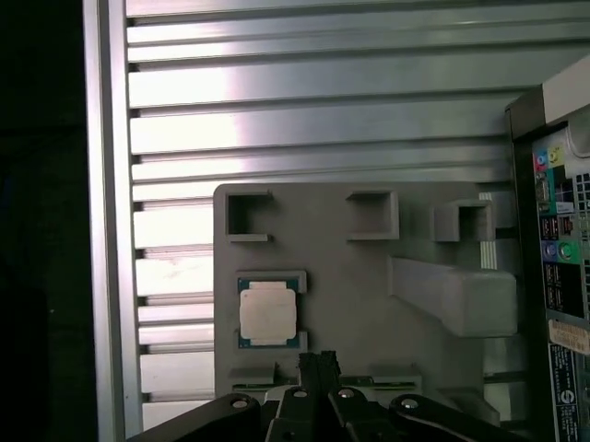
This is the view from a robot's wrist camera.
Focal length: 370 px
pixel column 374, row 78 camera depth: 12.1 inches.
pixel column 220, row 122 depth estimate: 12.1 inches.
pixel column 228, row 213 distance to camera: 10.3 inches.
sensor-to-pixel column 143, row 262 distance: 12.0 inches.
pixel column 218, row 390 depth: 11.5 inches.
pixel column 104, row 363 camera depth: 11.8 inches.
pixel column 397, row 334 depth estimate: 11.6 inches.
